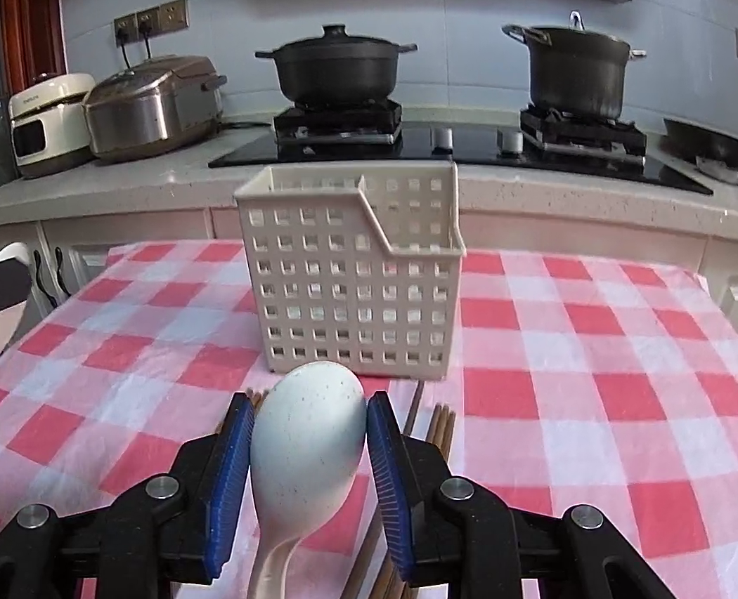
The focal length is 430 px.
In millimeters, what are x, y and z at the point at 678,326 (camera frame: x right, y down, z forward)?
(334, 27, 377)

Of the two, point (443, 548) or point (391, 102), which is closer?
point (443, 548)

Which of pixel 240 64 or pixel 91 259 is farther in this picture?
pixel 240 64

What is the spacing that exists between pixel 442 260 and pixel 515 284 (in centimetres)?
21.8

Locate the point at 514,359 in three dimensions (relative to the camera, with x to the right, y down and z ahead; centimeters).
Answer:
(12.2, 4.9, 34.5)

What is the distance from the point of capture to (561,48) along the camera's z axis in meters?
0.597

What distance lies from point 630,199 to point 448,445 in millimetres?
412

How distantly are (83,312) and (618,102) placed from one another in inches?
34.99

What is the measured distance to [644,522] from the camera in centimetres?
19.9

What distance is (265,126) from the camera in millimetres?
999

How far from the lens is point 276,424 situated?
0.380ft

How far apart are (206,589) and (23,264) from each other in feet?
0.591

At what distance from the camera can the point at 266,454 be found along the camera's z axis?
113 millimetres

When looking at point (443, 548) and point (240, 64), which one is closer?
point (443, 548)

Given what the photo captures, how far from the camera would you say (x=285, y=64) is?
2.212ft

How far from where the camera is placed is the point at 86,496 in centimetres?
21.5

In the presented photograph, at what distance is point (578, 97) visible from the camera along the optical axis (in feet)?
2.055
